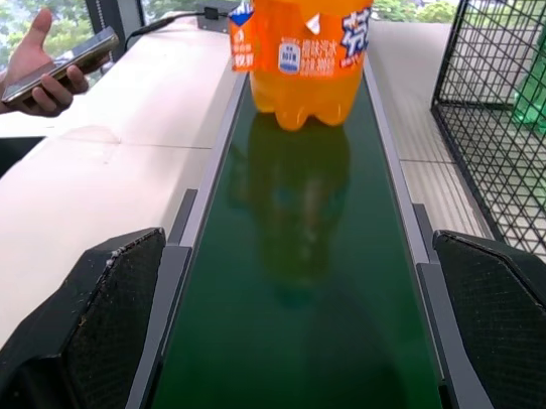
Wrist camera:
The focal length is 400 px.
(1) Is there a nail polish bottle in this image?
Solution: No
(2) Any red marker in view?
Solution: No
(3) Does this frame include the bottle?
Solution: Yes
